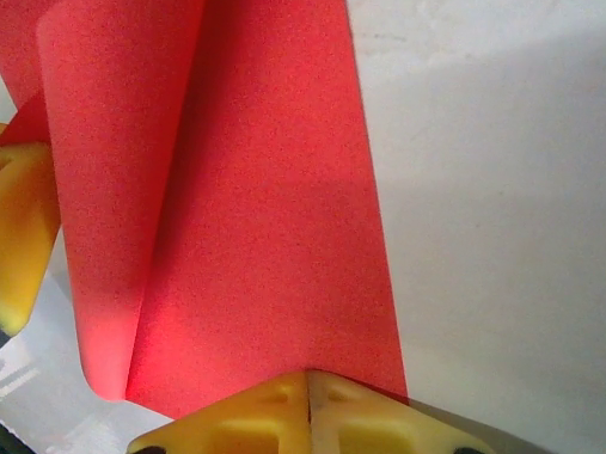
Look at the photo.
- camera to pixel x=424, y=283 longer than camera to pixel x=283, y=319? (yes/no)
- No
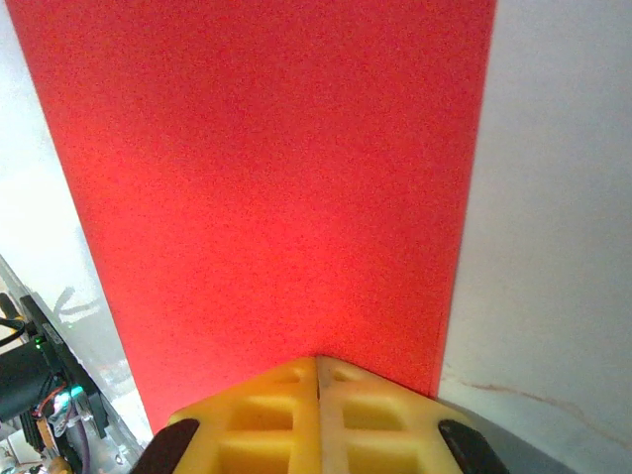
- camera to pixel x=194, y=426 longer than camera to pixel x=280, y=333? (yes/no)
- No
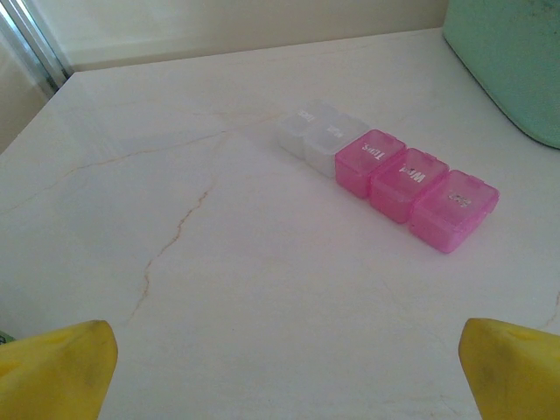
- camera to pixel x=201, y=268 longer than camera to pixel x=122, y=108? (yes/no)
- No
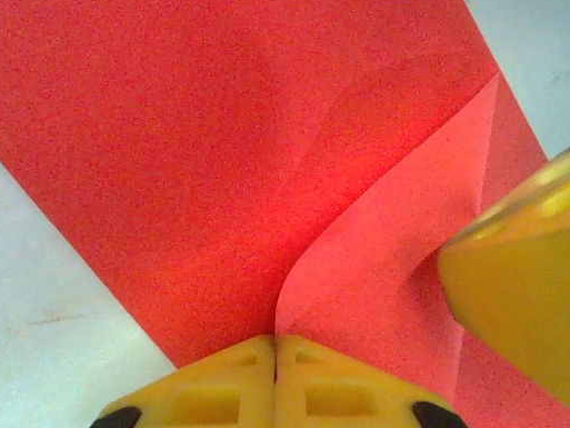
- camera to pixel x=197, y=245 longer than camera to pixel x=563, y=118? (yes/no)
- No
